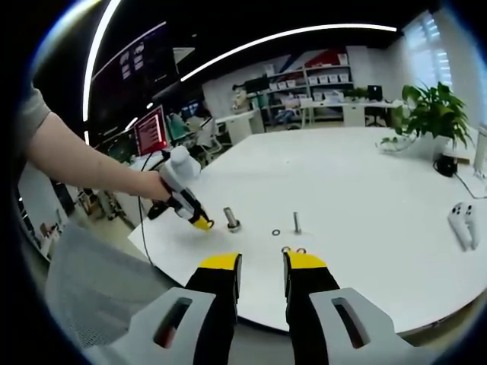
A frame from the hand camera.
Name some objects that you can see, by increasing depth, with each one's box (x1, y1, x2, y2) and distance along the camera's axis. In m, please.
1. metal bolt: [224, 207, 241, 233], 0.398 m
2. computer monitor: [368, 85, 383, 101], 2.372 m
3. white storage box: [338, 54, 349, 65], 3.341 m
4. white storage box: [339, 74, 349, 83], 3.682 m
5. white storage box: [328, 75, 339, 84], 3.883 m
6. white storage box: [264, 64, 275, 76], 4.708 m

